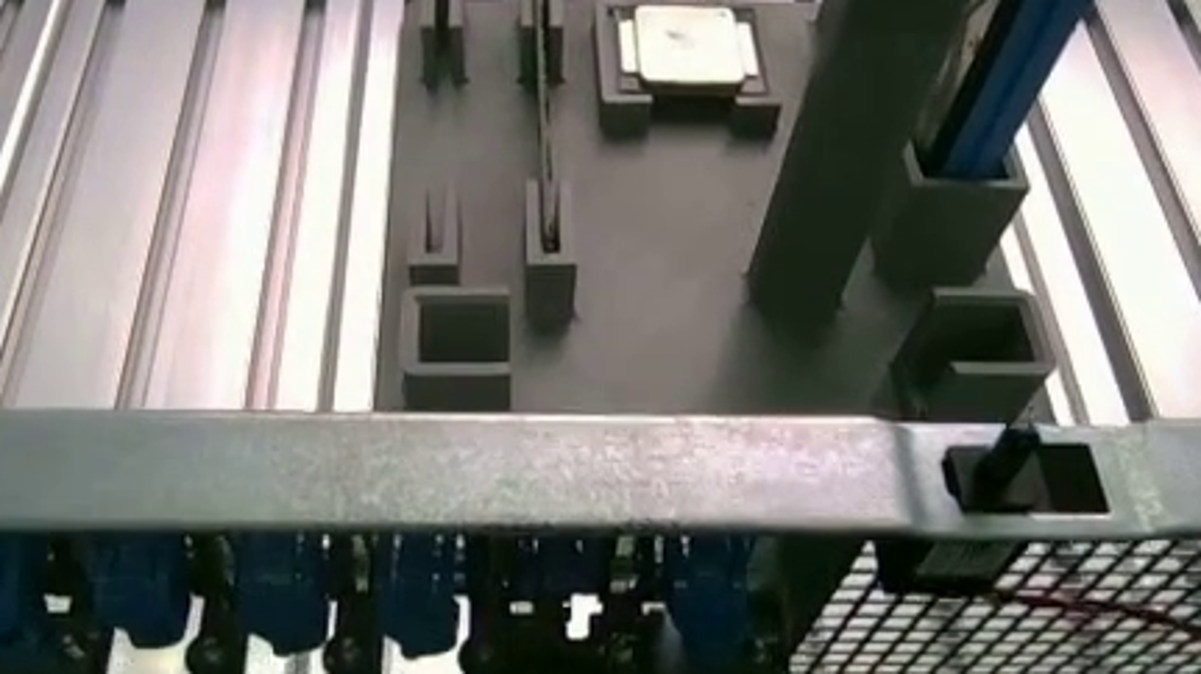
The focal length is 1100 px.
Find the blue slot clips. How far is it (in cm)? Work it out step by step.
Pixel: (249, 594)
Opposite edges: (238, 594), (327, 594)
Size in pixels = 327 - 238 = 89 px
Real size ≈ 1.2 cm
Depth = focal length × real size / size in pixels = 1100 × 1.2 / 89 = 14.8 cm
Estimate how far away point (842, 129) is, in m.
0.289
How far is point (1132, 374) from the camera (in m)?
0.358
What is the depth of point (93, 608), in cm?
16.3
